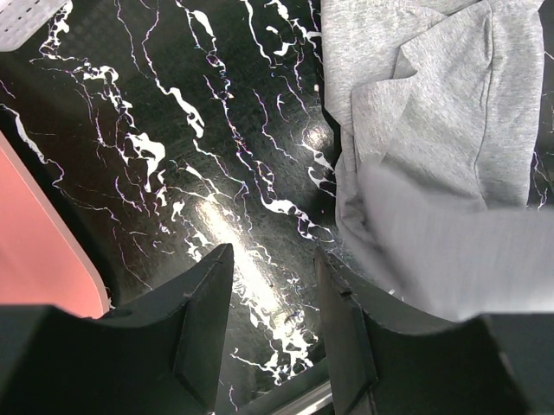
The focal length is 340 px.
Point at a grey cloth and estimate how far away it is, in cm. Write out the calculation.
Position in the image: (434, 81)
Edges: (340, 157), (531, 157)
Size in the image = 531 − 340 = 191 px
Real size ≈ 19.3 cm
Distance = focal length × real size ÷ size in the image = 340 × 19.3 ÷ 191 = 34.4 cm
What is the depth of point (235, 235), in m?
0.347
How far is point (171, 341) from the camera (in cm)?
6.6
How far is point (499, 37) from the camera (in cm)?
31.6
